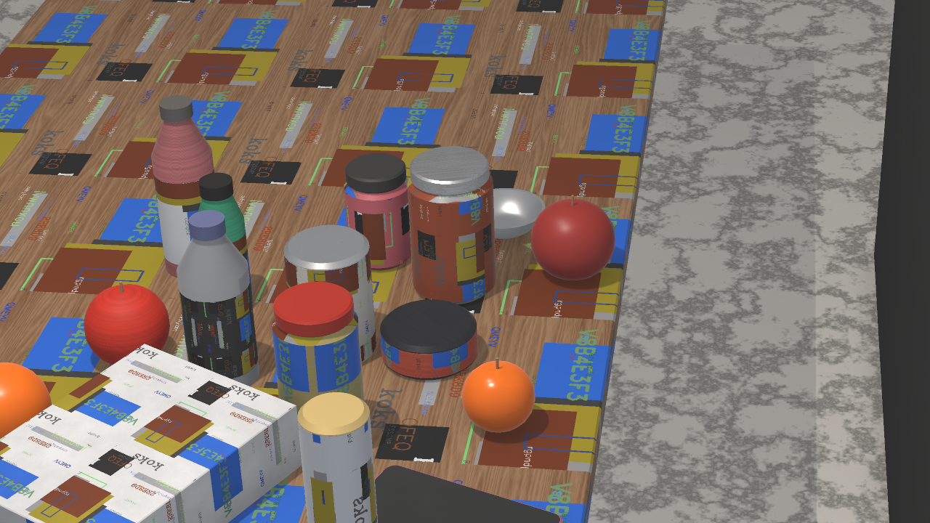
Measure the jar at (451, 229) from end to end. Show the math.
True size ≈ 14.3 cm
Endpoints: (448, 146), (454, 302)
Size in the image = √((454 − 448)² + (302 − 146)²) = 156 px
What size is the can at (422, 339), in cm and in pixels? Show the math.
True size ≈ 8.3 cm
Endpoints: (381, 339), (476, 339)
Size in the image = 476 − 381 = 95 px
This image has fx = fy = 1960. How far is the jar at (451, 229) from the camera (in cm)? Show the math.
Depth = focal length × true size / size in the image = 1960 × 14.3 / 156 = 179.7 cm
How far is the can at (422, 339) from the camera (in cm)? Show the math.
Depth = focal length × true size / size in the image = 1960 × 8.3 / 95 = 171.2 cm
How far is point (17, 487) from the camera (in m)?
1.490
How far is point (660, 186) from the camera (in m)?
3.254
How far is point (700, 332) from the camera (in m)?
2.867
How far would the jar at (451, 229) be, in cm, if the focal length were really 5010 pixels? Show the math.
Depth = focal length × true size / size in the image = 5010 × 14.3 / 156 = 459.2 cm
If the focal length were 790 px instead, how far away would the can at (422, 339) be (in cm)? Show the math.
Depth = focal length × true size / size in the image = 790 × 8.3 / 95 = 69.0 cm
